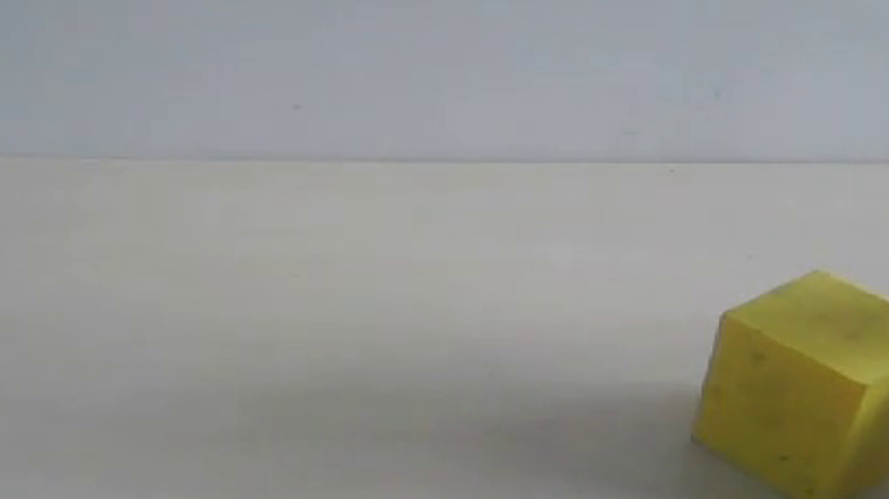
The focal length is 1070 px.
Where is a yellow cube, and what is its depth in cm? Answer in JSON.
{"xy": [824, 375], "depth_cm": 37.4}
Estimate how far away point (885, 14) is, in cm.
61.4
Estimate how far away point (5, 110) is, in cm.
65.0
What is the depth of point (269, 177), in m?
0.64
